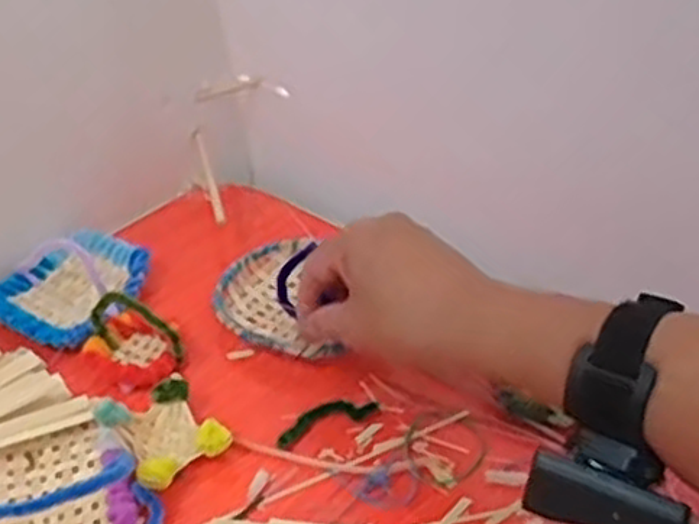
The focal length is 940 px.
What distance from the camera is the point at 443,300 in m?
0.43

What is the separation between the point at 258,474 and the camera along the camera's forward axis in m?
0.49

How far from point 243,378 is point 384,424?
95 mm

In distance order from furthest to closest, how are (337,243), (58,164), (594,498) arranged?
1. (58,164)
2. (337,243)
3. (594,498)

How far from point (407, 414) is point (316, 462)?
0.202 ft

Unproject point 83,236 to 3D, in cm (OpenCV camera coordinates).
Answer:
(-18.2, -1.7, 64.0)

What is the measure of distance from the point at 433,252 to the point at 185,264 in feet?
0.85

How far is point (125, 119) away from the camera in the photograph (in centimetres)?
65.7

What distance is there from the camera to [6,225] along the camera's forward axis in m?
0.62

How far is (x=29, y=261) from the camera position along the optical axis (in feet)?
2.04

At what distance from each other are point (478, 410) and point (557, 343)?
0.414 feet

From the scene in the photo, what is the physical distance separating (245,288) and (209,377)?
0.07 meters

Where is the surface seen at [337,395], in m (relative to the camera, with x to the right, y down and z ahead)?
(-0.007, 0.079, 0.550)

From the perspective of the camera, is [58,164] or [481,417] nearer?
[481,417]

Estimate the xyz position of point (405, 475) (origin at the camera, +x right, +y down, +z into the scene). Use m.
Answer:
(0.030, 0.113, 0.494)

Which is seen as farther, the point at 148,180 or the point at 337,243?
the point at 148,180

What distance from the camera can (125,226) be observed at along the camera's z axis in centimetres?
65.5

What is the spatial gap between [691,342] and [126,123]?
425 millimetres

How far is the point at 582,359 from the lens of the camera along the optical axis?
0.40 metres

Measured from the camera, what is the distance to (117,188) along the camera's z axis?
65.8 centimetres

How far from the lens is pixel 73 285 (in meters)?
0.62

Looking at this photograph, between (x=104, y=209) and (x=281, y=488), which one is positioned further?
(x=104, y=209)

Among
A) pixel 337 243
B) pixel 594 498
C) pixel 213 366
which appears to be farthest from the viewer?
pixel 213 366
